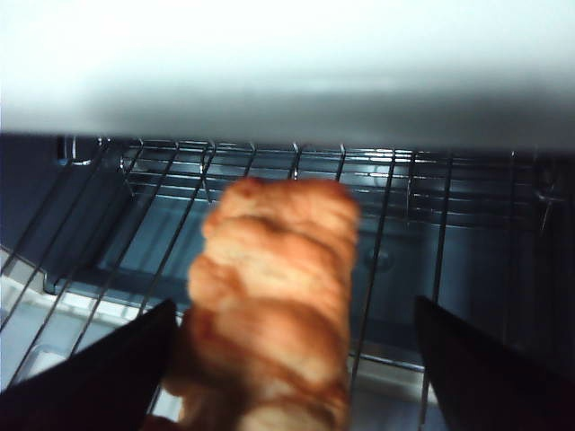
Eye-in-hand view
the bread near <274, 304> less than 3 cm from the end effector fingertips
yes
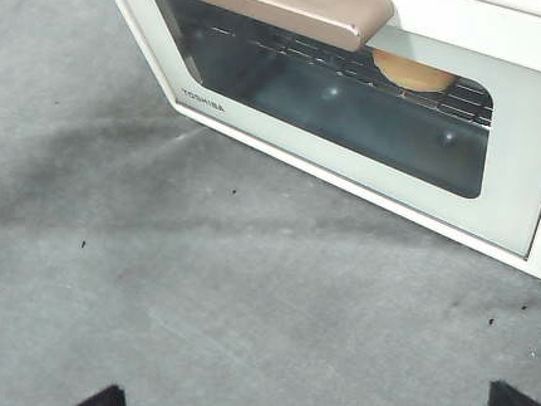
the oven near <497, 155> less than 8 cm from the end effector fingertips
no
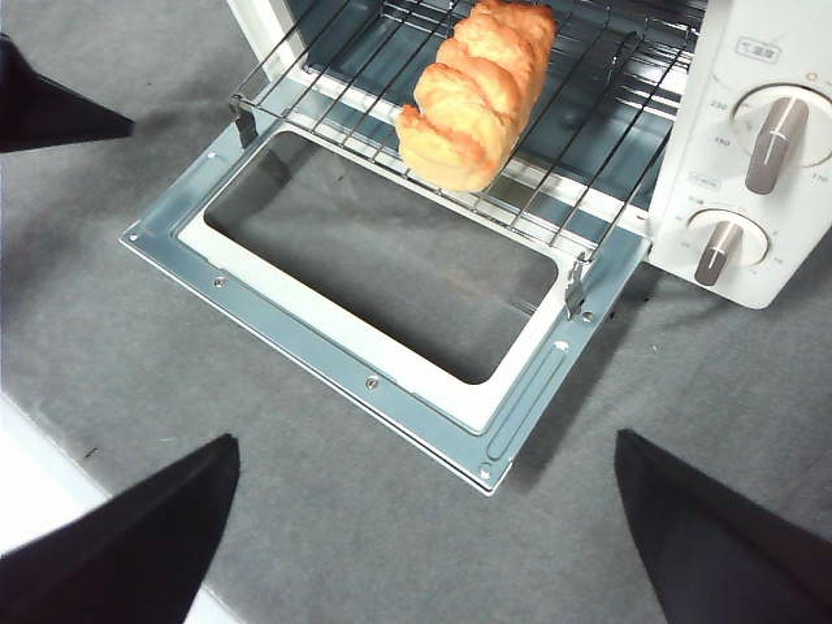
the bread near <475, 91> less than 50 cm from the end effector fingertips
yes
